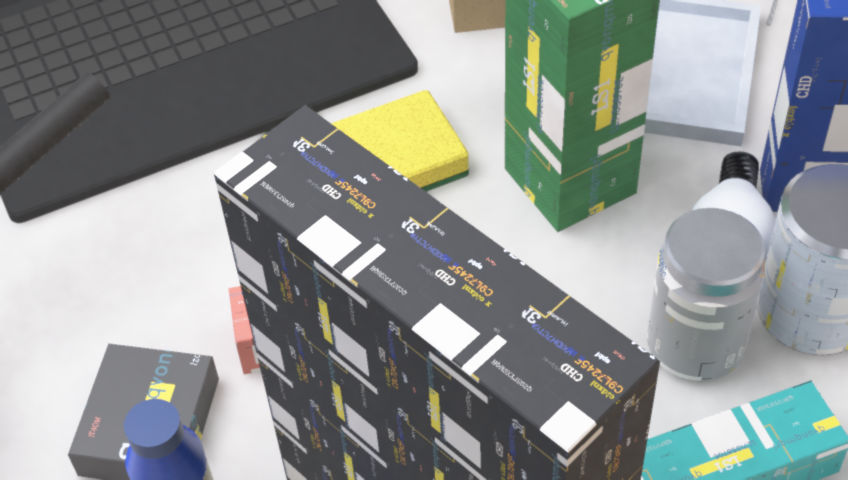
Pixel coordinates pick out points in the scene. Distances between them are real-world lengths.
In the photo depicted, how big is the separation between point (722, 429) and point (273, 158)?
1.158 ft

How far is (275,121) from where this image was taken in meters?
1.058

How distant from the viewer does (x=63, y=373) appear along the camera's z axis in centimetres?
93.9

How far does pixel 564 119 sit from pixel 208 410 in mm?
292

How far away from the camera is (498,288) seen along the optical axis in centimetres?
59.2

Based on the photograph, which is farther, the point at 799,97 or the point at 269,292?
the point at 799,97

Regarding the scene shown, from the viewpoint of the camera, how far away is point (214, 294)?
97.3 cm

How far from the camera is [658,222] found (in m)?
0.996

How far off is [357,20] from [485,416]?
23.29 inches

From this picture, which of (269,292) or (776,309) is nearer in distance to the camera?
(269,292)

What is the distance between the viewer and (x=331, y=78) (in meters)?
1.078

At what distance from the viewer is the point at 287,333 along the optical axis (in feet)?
2.288

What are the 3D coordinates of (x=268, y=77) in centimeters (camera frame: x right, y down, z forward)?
(-11.7, -12.3, 108.1)

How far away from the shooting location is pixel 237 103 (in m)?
1.066

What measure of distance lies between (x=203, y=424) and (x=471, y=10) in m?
0.394

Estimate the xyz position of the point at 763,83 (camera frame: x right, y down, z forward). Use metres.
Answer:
(0.254, -0.117, 1.074)

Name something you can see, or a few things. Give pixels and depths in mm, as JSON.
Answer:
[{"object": "jar", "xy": [705, 293], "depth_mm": 841}, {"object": "tray", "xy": [702, 70], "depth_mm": 1080}]
